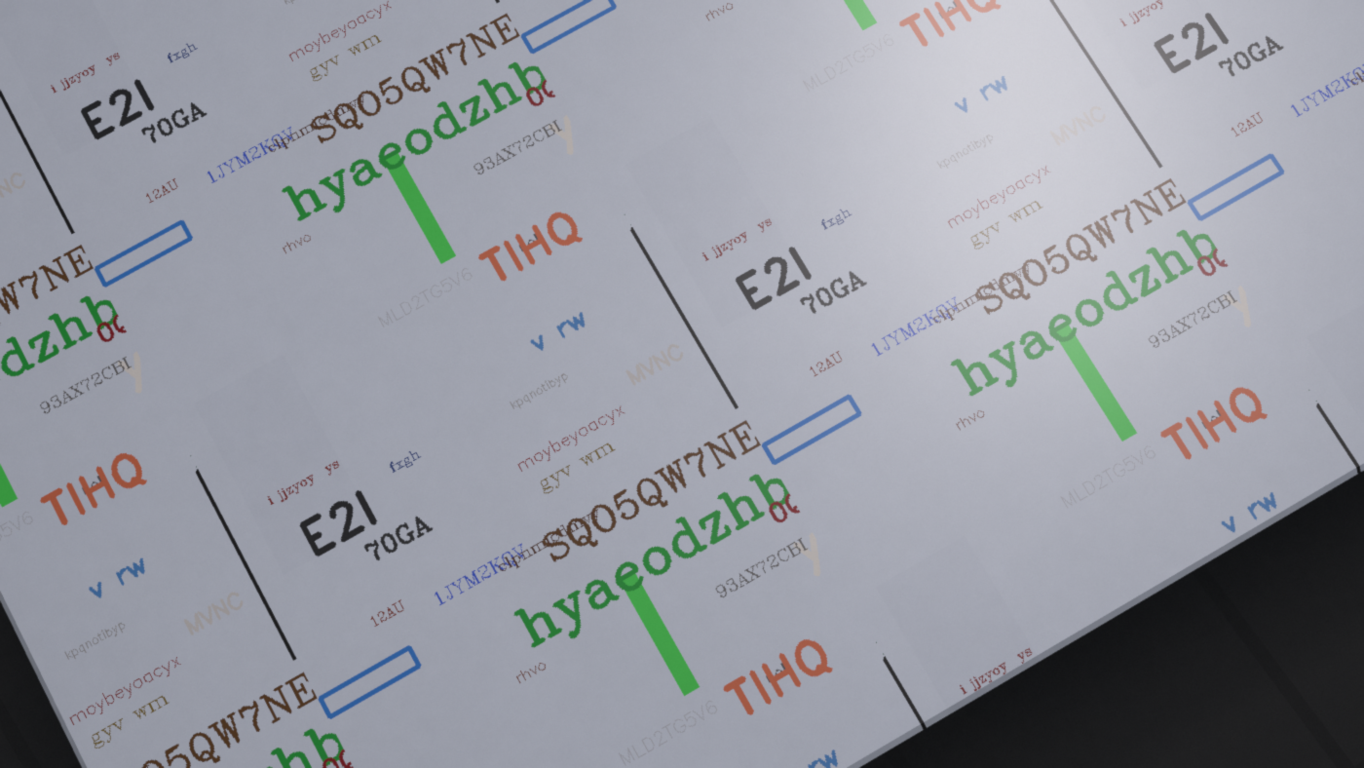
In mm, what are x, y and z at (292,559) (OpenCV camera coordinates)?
(-50, 23, 227)

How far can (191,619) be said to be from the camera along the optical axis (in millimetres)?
226

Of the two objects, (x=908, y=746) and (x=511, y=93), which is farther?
(x=908, y=746)

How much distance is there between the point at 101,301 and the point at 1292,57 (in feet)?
0.529

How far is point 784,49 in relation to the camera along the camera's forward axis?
0.239 meters

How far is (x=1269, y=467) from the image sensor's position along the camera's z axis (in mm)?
226

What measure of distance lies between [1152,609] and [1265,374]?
0.209ft

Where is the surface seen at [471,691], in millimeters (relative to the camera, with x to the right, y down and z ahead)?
(-27, 39, 223)

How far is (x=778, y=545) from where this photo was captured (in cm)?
22.6

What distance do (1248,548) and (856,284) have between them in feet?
0.303

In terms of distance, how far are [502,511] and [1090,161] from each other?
3.54 inches

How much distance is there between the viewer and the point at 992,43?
9.38 inches

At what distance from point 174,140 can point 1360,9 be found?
0.160 m

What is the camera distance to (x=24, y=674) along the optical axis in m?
0.283

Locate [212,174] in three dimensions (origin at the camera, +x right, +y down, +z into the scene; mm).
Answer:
(-63, -28, 237)

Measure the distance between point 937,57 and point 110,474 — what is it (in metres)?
0.122

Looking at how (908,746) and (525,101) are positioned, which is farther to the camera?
(908,746)

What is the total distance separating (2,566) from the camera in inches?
8.98

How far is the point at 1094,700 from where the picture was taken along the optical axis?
278 mm

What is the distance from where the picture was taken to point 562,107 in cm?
23.8
